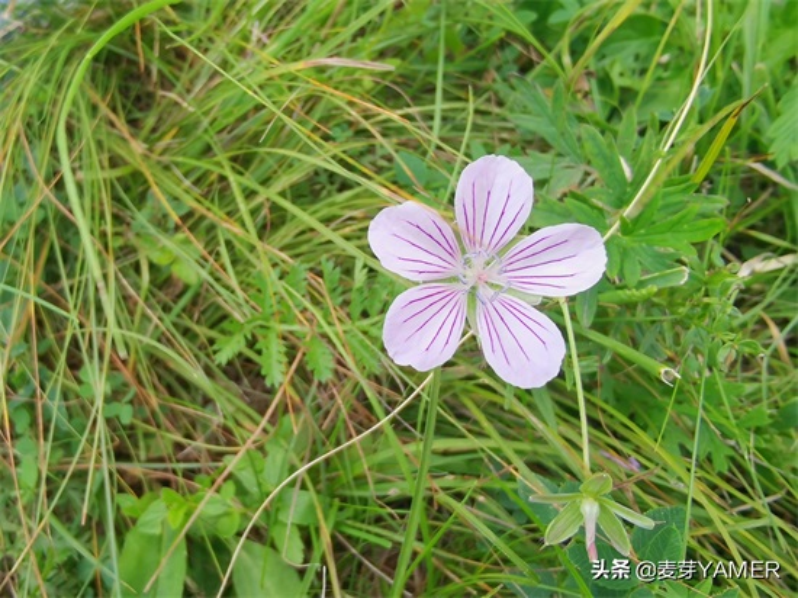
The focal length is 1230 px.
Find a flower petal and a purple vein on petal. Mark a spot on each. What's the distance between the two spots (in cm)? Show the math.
Flower petal: pixel (556, 261), depth ≈ 18.3 cm
Purple vein on petal: pixel (509, 224), depth ≈ 18.2 cm
Difference across the image ≈ 0.9 cm
Depth difference = 18.3 − 18.2 = 0.1 cm
Straight-line distance = √(difference across the image² + depth difference²) = √(0.9² + 0.1²) = 0.9 cm
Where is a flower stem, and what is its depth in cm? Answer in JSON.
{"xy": [578, 389], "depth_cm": 18.2}
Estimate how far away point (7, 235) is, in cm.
22.9
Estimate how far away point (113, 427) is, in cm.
22.8
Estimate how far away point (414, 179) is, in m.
0.224
